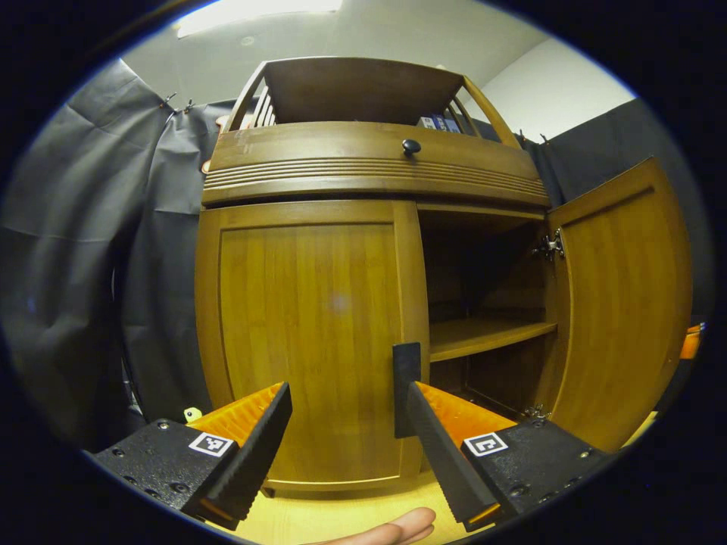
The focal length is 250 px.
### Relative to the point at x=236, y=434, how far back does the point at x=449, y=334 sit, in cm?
Approx. 30.7 cm.

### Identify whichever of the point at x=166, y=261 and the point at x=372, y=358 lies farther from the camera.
The point at x=166, y=261.

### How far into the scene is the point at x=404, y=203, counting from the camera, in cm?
Approx. 26.9 cm.

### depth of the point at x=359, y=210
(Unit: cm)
Approx. 25.8 cm.

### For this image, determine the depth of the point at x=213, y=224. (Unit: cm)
Approx. 22.6 cm.

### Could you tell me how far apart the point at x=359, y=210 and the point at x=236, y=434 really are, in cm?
Approx. 24.9 cm.

